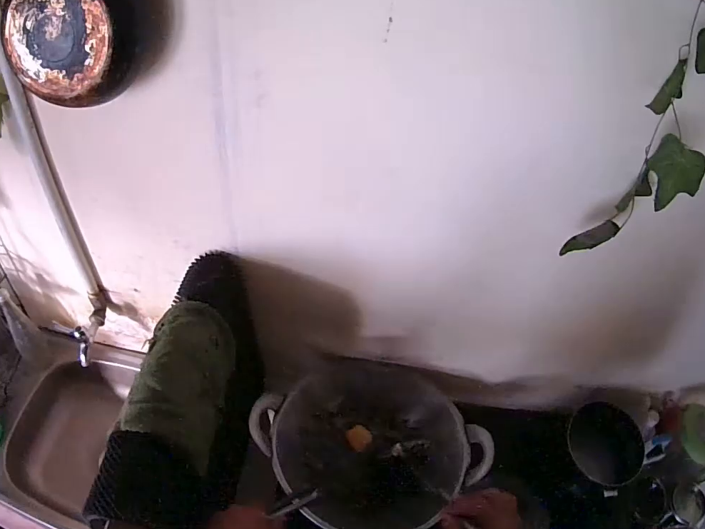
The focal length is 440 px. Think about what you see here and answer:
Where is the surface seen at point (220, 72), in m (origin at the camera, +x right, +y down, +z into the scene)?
(-0.140, -0.214, 0.438)

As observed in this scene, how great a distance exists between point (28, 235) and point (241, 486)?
23.54 inches

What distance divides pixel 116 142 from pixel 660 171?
2.104ft

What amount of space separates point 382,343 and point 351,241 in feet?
0.640

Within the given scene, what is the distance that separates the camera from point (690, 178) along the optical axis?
0.327 m

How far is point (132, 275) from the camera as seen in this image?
69.3cm

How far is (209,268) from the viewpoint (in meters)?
0.627

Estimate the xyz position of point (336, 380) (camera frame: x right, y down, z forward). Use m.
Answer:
(-0.024, 0.194, 0.718)

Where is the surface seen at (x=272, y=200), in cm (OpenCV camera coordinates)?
(-10.2, -8.3, 56.0)

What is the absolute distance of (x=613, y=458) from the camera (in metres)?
0.642

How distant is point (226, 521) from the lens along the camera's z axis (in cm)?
44.8

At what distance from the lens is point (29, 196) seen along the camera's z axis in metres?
0.581

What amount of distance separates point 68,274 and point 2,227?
17.5cm

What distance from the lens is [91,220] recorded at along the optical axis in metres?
0.616

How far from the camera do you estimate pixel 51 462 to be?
77.5cm

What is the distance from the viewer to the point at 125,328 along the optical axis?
82.1 cm
